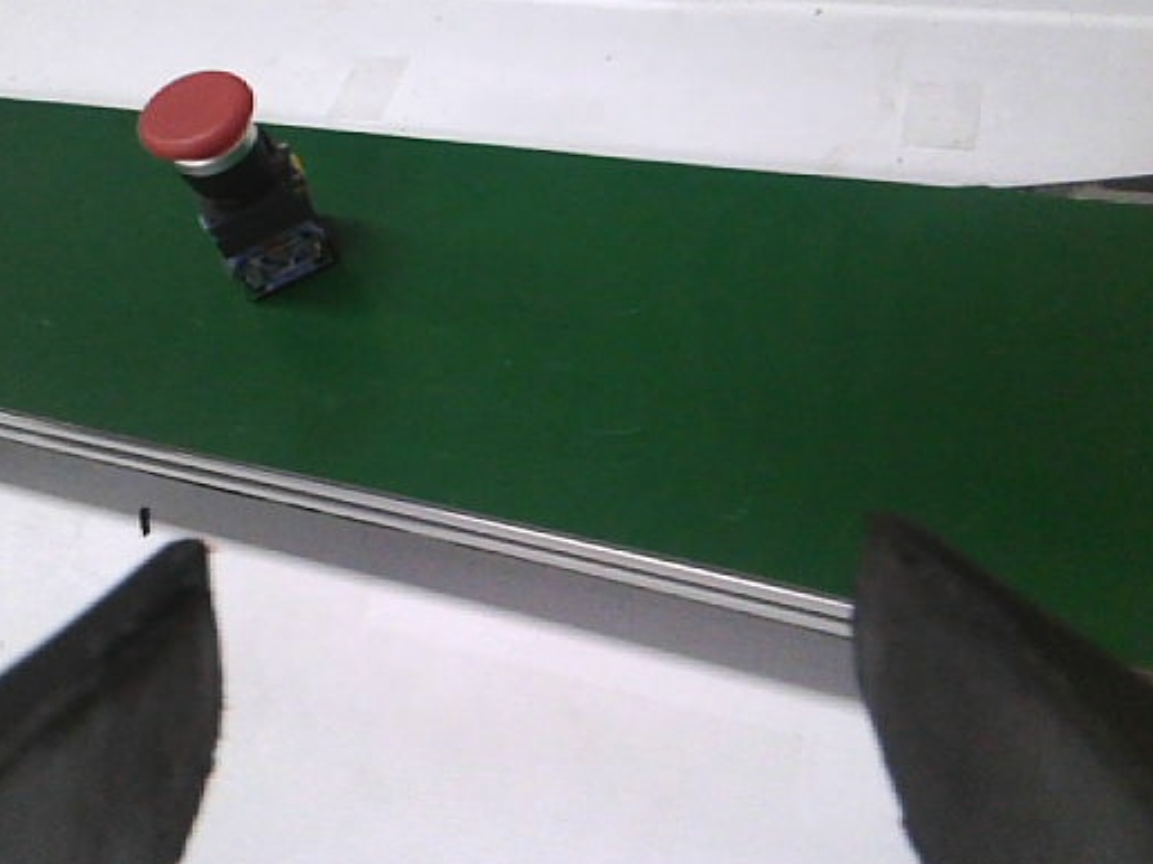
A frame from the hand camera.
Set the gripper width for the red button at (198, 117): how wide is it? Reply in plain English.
The width of the red button at (198, 117) is 0.034 m.
